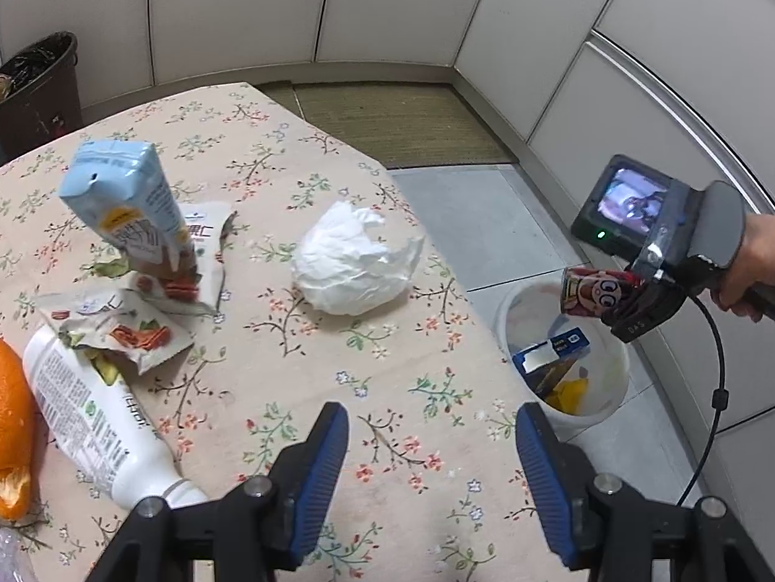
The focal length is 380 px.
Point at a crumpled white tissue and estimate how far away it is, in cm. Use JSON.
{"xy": [355, 268], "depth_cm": 23.0}
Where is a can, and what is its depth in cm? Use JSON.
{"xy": [596, 299], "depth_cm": 36.3}
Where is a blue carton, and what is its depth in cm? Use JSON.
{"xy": [125, 206], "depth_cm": 13.6}
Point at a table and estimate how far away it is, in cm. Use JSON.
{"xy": [336, 374], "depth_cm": 23.9}
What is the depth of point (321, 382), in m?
0.233
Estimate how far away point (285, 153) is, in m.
0.326
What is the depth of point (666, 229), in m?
0.228
